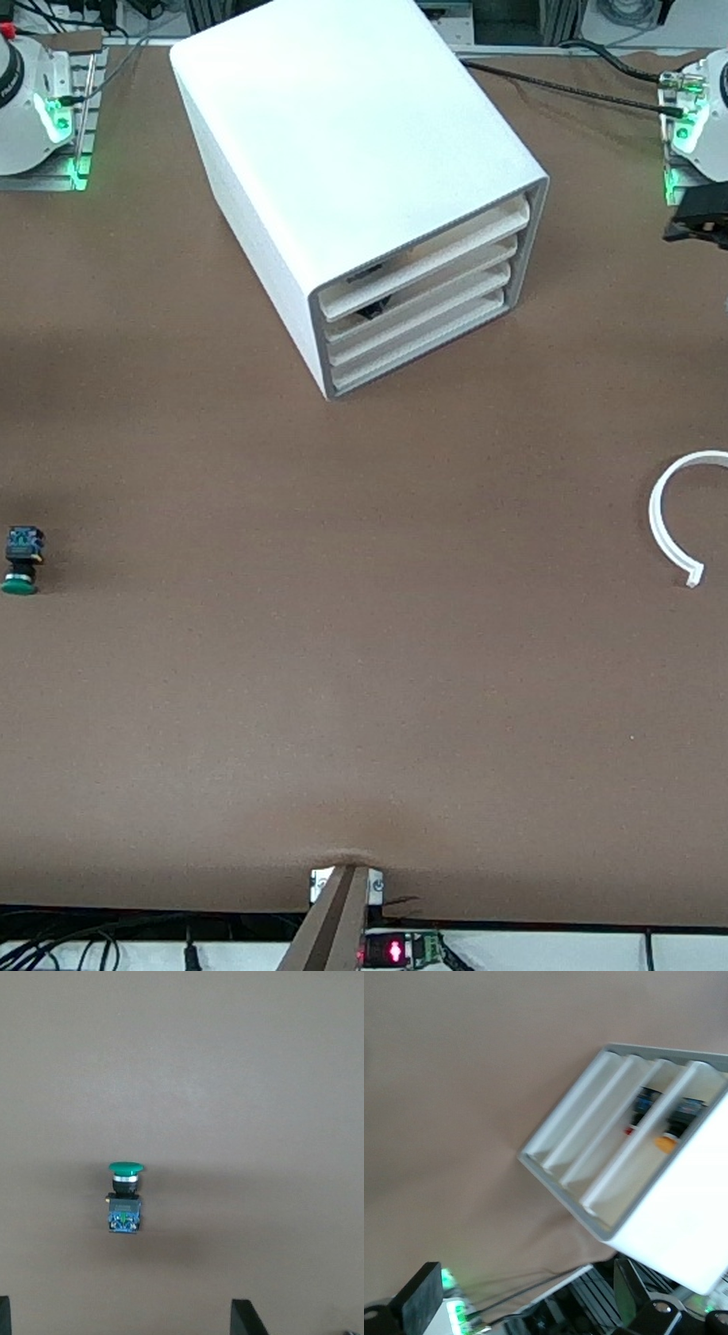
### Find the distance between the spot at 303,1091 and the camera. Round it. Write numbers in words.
Forty-four centimetres.

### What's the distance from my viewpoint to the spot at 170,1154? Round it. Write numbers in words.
Forty-four centimetres.

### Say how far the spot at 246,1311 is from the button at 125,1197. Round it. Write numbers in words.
Thirty centimetres.

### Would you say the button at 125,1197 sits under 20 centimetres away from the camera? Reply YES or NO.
NO.

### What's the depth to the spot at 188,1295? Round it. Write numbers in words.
Forty-five centimetres.

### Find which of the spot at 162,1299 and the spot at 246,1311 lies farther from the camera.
The spot at 162,1299.

